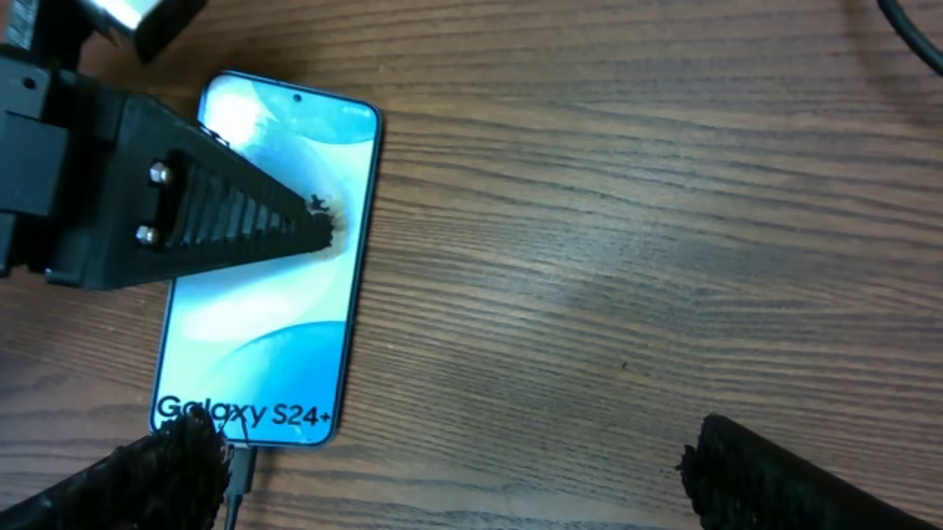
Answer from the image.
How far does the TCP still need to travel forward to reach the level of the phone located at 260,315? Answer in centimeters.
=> 11.3 cm.
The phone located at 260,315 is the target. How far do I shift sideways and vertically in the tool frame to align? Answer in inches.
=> Left 3.7 in, down 1.6 in.
